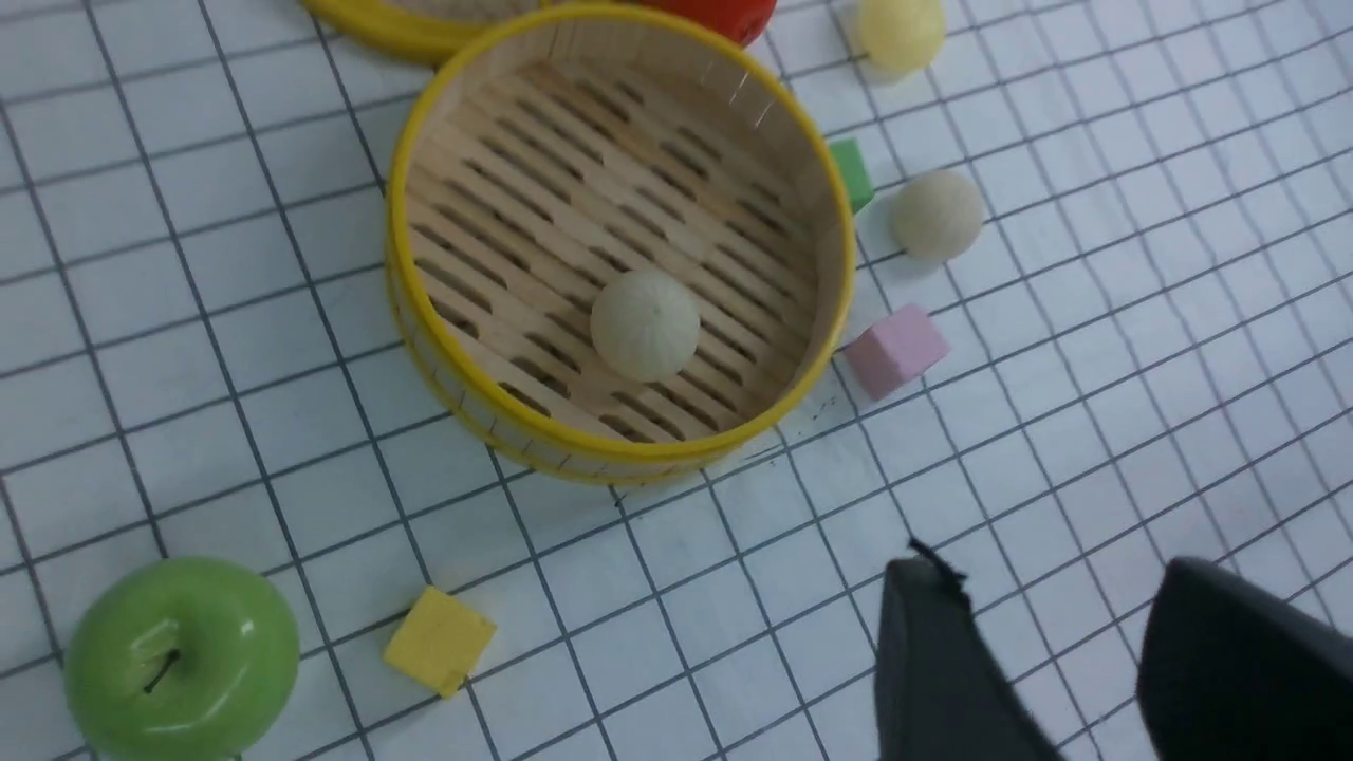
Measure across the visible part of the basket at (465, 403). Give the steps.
Physical span ~ 22.6 cm
Opposite edges: (386, 246), (856, 246)
Span in the image = 856 - 386 = 470 px
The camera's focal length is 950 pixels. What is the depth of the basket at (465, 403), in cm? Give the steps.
Depth = focal length * physical span / span in the image = 950 * 22.6 / 470 = 45.7 cm
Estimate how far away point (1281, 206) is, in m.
0.681
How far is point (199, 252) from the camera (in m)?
0.452
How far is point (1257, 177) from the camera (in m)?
0.683
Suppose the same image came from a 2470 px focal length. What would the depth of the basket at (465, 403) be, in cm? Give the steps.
Depth = focal length * physical span / span in the image = 2470 * 22.6 / 470 = 118.8 cm
